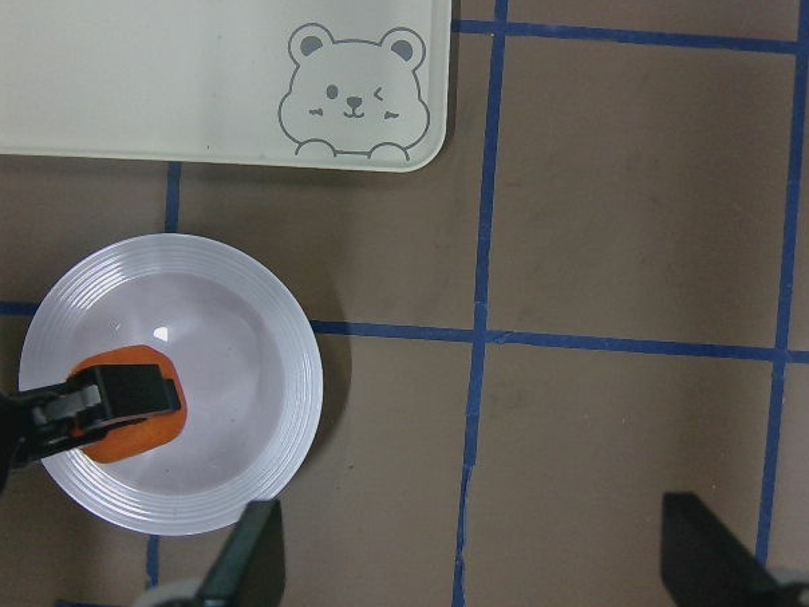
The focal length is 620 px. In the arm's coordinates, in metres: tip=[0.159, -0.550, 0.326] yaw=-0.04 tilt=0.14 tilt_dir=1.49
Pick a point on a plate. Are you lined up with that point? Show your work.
Plate: pixel (182, 295)
Spot straight below the gripper: (437, 371)
Error right in the picture ≈ -0.190 m
Error up in the picture ≈ 0.064 m
Picture right, in the arm's axes = (cos(yaw), sin(yaw)) = (cos(-0.04), sin(-0.04)) = (0.999, -0.040)
Picture up, in the arm's axes = (-sin(yaw), cos(yaw)) = (0.040, 0.999)
Move = error right × picture right + error up × picture up = -0.190 × (0.999, -0.040) + 0.064 × (0.040, 0.999) = (-0.187, 0.072) m
Target = tip + move = (0.159, -0.550) + (-0.187, 0.072) = (-0.028, -0.478) m
Distance to move = √((-0.187)² + 0.072²) = 0.200 m
Lined up (within 0.02 m)? 0.200 ≥ 0.02, so no
